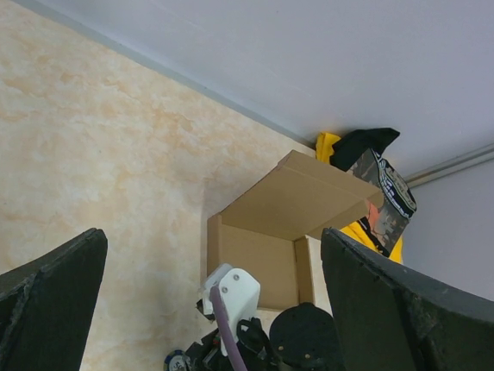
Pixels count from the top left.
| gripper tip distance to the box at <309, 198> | 44 centimetres |
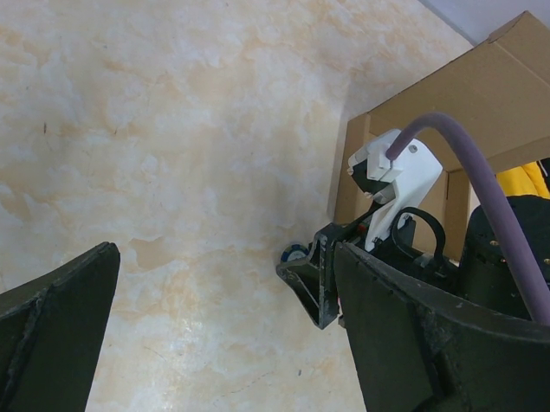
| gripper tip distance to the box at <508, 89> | 38 centimetres |
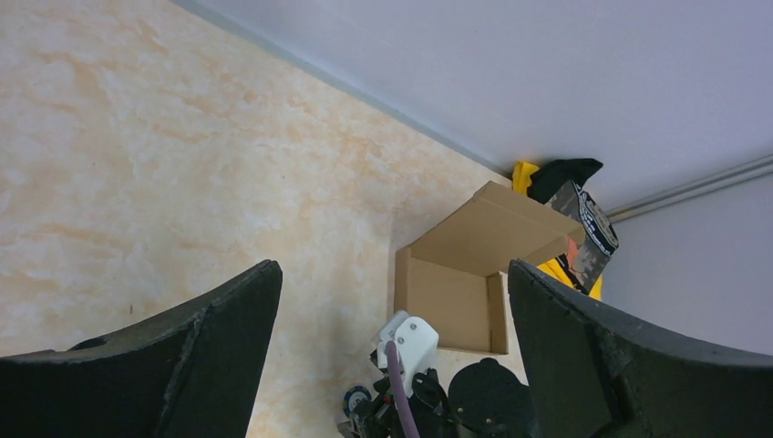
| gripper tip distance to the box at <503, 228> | 42 centimetres |
